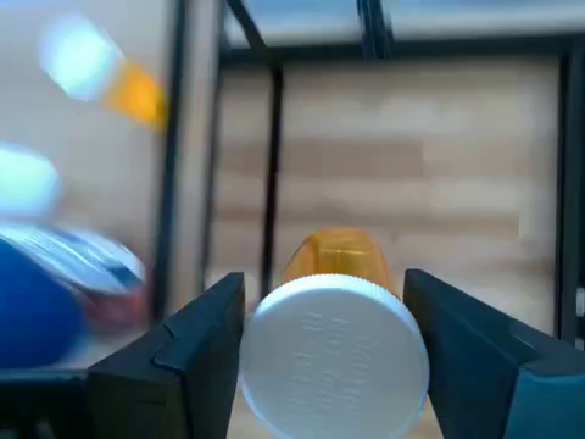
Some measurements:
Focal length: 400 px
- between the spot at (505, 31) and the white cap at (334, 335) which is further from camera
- the spot at (505, 31)
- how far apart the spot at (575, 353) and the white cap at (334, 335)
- 4.2 cm
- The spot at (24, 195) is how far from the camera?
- 20.2 cm
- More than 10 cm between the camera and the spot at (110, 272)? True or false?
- true
